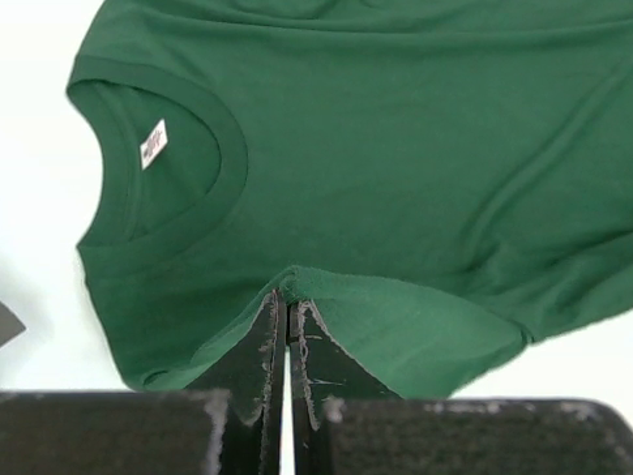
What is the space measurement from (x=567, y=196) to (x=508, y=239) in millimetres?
77

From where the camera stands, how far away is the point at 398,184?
433 millimetres

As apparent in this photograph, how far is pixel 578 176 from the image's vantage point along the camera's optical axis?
471 millimetres

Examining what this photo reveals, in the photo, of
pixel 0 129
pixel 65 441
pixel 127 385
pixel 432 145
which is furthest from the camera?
pixel 432 145

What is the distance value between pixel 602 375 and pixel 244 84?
37.6 cm

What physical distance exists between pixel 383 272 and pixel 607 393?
0.199 metres

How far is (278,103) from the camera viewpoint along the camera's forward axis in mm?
439

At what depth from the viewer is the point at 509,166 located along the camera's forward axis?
0.461m

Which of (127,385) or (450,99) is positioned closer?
(127,385)

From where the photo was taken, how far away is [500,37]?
1.666 ft

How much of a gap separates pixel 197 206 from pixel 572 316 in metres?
0.304

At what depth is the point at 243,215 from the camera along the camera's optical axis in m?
0.396

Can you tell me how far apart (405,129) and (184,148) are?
0.191 meters

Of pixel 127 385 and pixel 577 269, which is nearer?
pixel 127 385

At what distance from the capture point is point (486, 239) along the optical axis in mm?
430

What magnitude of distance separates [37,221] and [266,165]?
17.9cm

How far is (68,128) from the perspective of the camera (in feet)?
1.299

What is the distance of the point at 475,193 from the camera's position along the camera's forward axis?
17.46 inches

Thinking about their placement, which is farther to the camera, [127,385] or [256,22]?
[256,22]

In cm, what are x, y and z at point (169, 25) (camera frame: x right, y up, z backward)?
(-12.9, 18.5, -44.1)

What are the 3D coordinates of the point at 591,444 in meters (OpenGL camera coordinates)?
(0.018, -0.013, -0.033)

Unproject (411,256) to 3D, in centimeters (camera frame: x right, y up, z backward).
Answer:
(7.6, -1.5, -41.2)

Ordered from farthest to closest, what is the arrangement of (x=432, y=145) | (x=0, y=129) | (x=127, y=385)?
(x=432, y=145)
(x=0, y=129)
(x=127, y=385)
